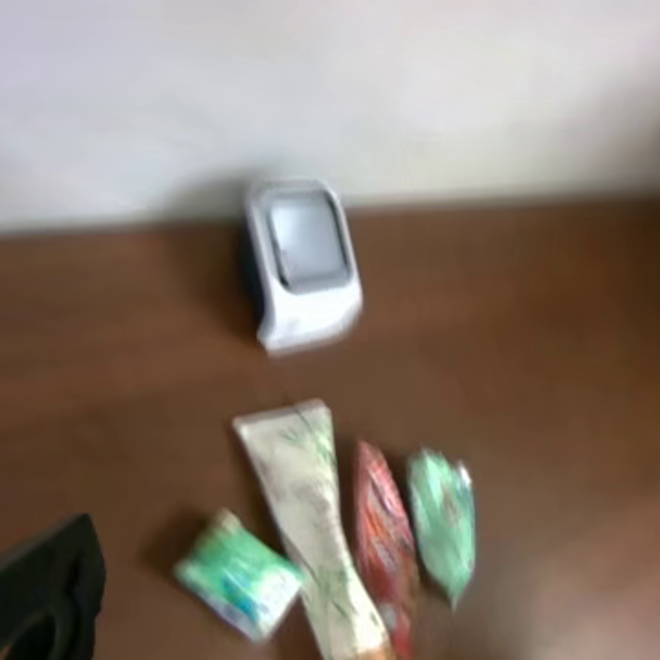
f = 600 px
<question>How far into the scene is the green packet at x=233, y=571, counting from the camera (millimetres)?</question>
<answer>About 402 millimetres.</answer>
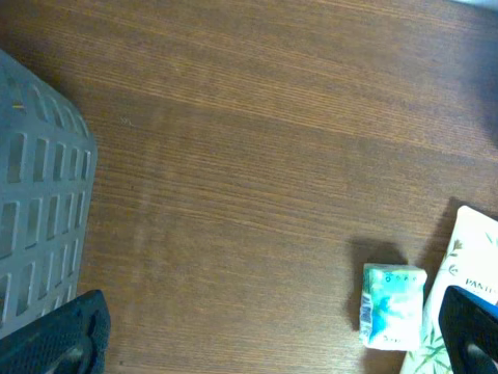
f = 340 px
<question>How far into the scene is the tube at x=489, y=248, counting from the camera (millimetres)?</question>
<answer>About 311 millimetres.</answer>
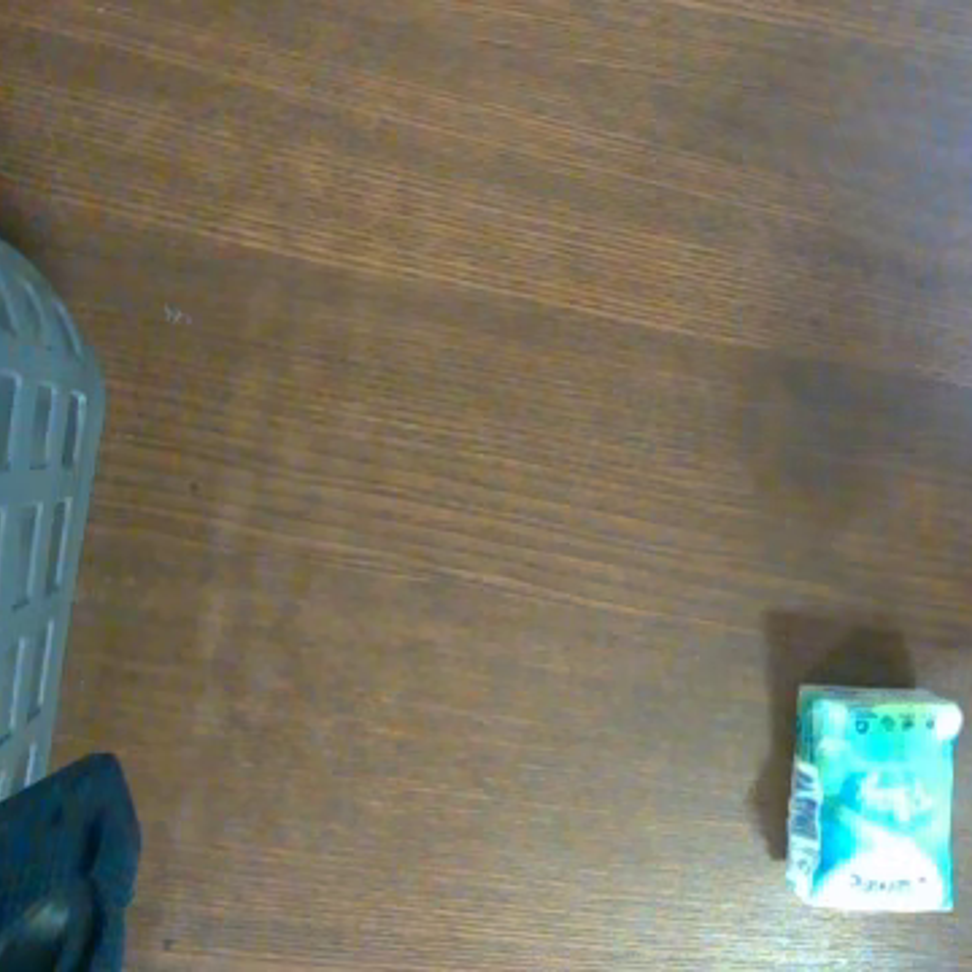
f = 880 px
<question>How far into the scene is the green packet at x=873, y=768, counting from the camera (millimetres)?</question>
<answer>About 299 millimetres.</answer>
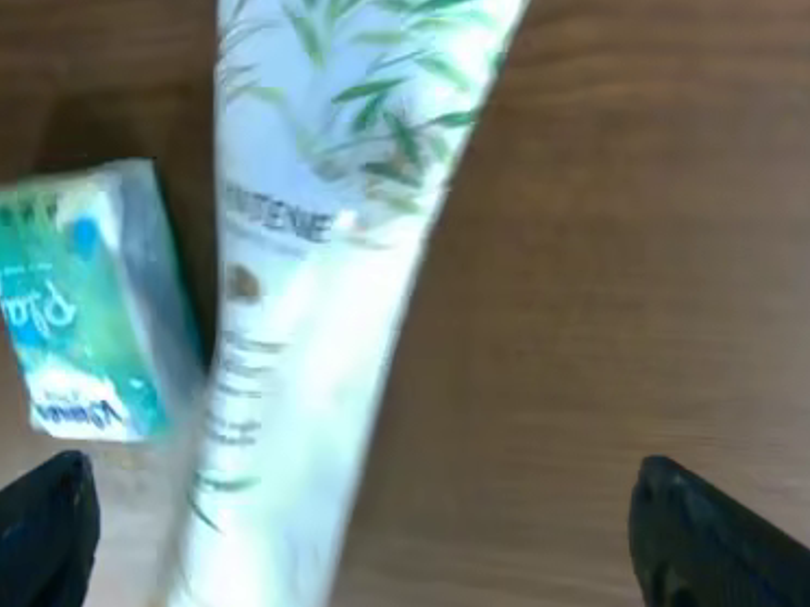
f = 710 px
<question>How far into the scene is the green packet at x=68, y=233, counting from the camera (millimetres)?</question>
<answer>About 174 millimetres.</answer>
